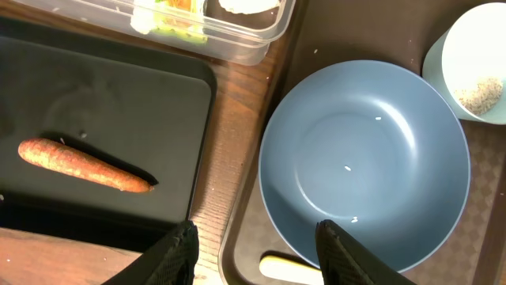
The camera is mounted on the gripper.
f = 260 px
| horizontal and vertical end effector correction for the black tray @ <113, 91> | 6 inches to the left, 0 inches up. |
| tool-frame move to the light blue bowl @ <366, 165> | 5 inches to the right, 3 inches down, 7 inches forward. |
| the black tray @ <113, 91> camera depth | 11 inches. |
